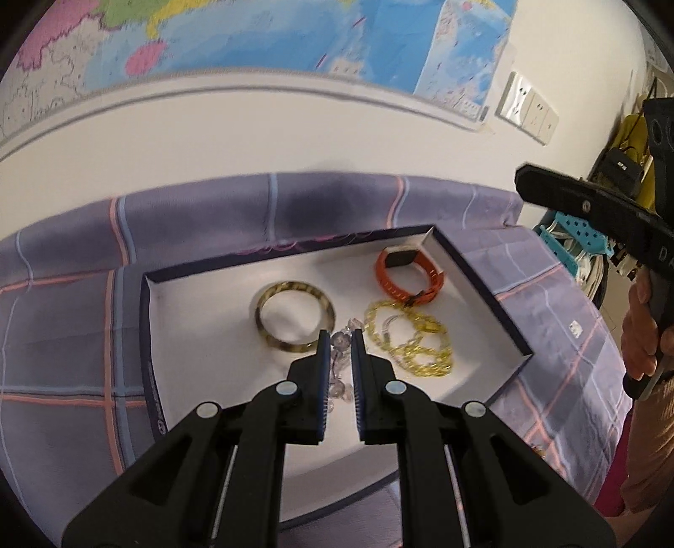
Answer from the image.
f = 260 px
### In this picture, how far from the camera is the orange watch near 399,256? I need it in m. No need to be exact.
roughly 0.26 metres

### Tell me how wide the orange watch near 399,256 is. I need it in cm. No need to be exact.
roughly 7 centimetres

